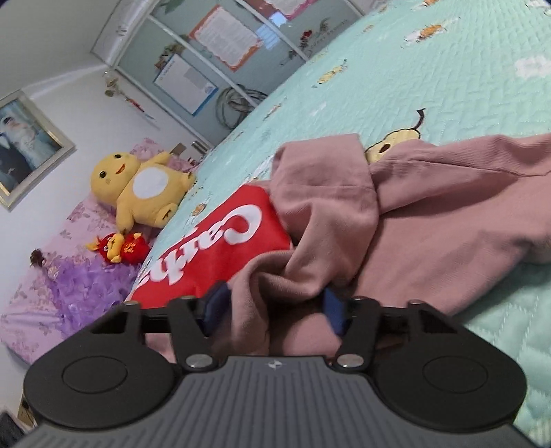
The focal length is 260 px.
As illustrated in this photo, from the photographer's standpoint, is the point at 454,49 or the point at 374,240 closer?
the point at 374,240

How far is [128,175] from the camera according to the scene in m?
1.25

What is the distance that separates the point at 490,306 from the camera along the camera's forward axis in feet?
0.28

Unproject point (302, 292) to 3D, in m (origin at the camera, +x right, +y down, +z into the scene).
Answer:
(0.013, 0.034, 0.128)

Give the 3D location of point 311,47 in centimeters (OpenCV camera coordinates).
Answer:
(30.6, -158.5, 188.2)

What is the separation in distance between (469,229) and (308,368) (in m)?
0.11

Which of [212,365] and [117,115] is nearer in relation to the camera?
[212,365]

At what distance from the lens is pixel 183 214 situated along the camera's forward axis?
0.99 meters

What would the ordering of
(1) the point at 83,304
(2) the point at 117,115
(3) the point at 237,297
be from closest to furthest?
1. (3) the point at 237,297
2. (1) the point at 83,304
3. (2) the point at 117,115

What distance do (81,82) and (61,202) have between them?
1.39 metres

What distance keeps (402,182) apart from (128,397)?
178 millimetres

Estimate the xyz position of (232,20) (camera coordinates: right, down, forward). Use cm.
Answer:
(-40.3, -185.1, 176.0)

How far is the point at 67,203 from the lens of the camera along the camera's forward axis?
1.23 m

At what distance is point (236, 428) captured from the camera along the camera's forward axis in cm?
3.7

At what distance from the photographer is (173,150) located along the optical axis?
2199 mm

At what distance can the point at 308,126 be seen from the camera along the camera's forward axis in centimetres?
47.4

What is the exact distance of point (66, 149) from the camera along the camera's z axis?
4.354ft

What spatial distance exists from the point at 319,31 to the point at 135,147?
181.9 cm

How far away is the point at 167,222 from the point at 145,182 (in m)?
0.27

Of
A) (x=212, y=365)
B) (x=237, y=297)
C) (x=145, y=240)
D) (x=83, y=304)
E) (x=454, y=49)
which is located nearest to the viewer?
(x=212, y=365)

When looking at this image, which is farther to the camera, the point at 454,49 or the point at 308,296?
the point at 454,49

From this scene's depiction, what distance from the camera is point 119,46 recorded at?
1.84 meters

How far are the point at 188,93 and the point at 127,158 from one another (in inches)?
52.88
